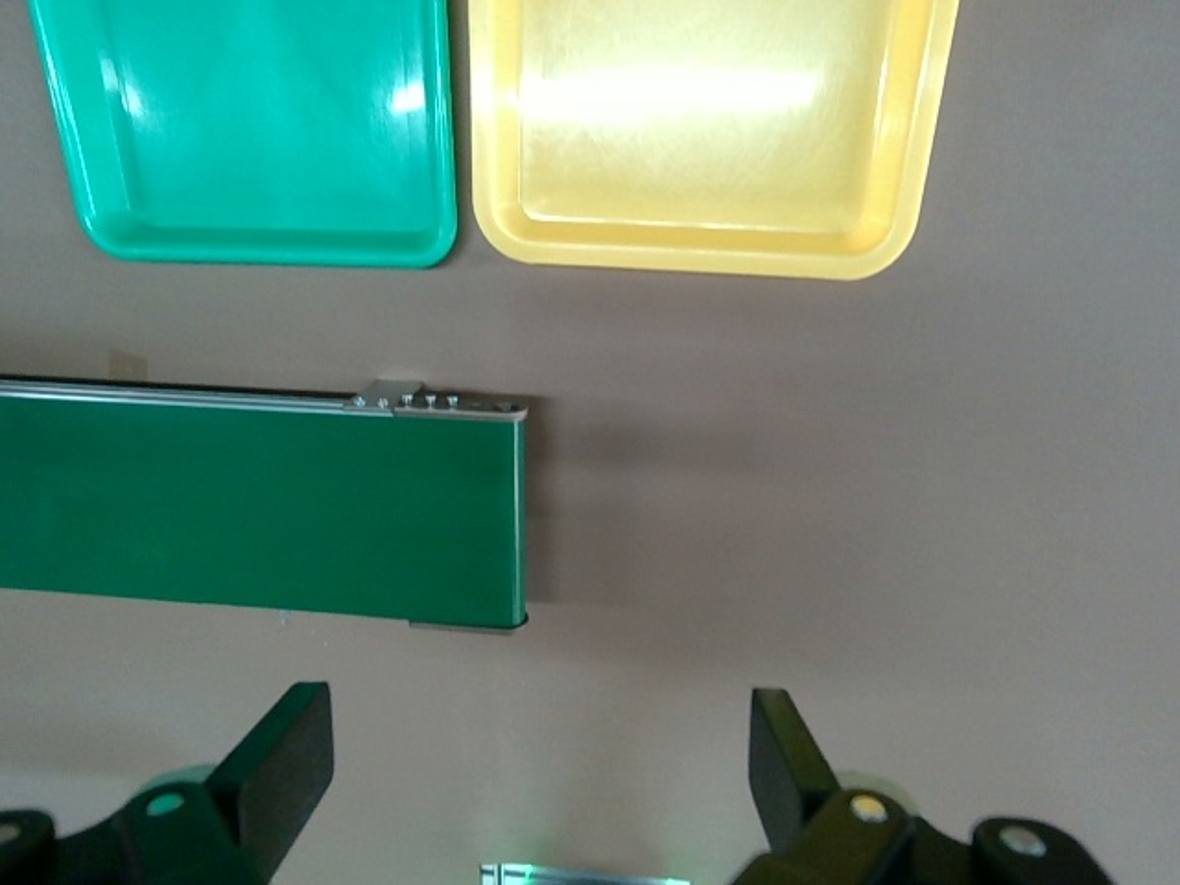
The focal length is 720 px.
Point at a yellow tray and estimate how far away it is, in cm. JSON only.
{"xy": [731, 137], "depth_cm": 43.3}
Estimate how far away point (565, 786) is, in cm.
62.5
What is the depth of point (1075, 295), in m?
0.446
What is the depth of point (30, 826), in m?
0.100
